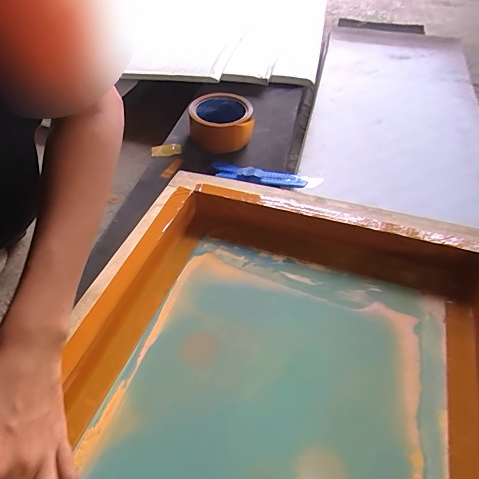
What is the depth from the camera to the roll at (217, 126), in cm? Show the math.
Edge pixels: (189, 122), (255, 122)
Physical size across the view: about 10.1 cm
Size in pixels = 255 - 189 = 66 px
Focal length: about 370 px
Distance = focal length * physical size / size in pixels = 370 * 10.1 / 66 = 56.6 cm
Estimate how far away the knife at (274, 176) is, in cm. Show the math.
Edge pixels: (211, 167), (319, 185)
Physical size across the view: about 14.7 cm
Size in pixels = sqrt((319 - 211)^2 + (185 - 167)^2) = 109 px
Distance = focal length * physical size / size in pixels = 370 * 14.7 / 109 = 49.9 cm
